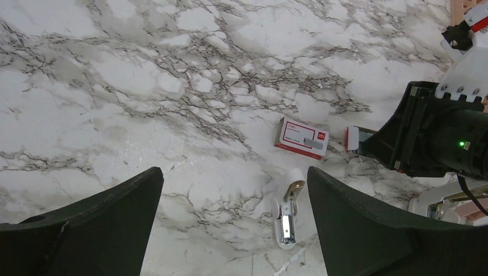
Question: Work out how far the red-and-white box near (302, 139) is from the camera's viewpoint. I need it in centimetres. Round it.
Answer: 33 cm.

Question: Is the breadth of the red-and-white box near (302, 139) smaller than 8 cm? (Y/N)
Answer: Y.

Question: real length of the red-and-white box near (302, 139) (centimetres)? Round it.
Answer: 7 cm.

